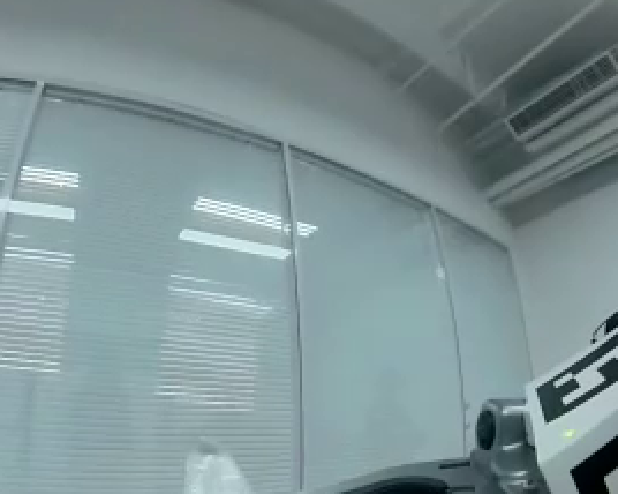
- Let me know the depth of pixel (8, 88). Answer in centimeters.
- Depth: 101.0 cm.
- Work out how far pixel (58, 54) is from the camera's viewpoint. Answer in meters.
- 1.213 m or so.
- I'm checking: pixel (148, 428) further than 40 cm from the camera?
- yes
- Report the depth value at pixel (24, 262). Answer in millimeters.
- 808 mm or so.
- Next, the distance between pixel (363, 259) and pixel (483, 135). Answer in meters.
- I'd say 2.095 m.
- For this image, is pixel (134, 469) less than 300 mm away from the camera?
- no
